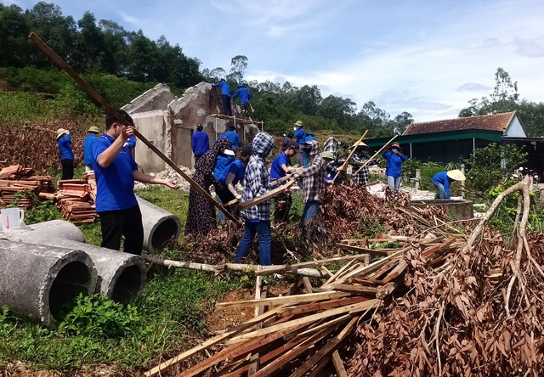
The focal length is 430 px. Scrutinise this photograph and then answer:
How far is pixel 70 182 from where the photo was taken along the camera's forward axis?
27.6 ft

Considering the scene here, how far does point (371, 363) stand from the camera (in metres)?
2.64

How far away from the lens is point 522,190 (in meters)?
2.90

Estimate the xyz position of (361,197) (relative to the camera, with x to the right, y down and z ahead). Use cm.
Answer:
(143, 14, 695)

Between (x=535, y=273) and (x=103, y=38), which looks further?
(x=103, y=38)

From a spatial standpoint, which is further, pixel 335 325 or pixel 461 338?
pixel 335 325

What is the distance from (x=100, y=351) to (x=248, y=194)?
2329mm

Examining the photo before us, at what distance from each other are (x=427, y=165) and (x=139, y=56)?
37.5 metres

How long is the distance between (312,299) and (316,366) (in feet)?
1.48

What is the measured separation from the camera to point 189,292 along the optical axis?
444 cm

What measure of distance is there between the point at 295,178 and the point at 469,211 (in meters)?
3.81

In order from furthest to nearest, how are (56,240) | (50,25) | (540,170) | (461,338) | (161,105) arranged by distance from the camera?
(50,25)
(540,170)
(161,105)
(56,240)
(461,338)

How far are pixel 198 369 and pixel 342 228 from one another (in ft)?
12.9

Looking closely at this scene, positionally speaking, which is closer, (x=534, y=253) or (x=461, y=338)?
(x=461, y=338)

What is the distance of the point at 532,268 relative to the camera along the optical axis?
8.65 ft

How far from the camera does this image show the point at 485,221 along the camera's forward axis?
280 centimetres

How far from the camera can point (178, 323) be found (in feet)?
12.3

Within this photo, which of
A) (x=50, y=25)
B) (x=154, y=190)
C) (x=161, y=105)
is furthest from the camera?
(x=50, y=25)

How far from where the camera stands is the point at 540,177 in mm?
23078

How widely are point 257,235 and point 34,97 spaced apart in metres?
28.1

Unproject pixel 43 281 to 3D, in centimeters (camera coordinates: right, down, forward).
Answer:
(-170, 69, 324)

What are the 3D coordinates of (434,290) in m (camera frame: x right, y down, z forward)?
(0.96, 0.61, 2.57)

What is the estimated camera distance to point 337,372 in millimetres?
2836
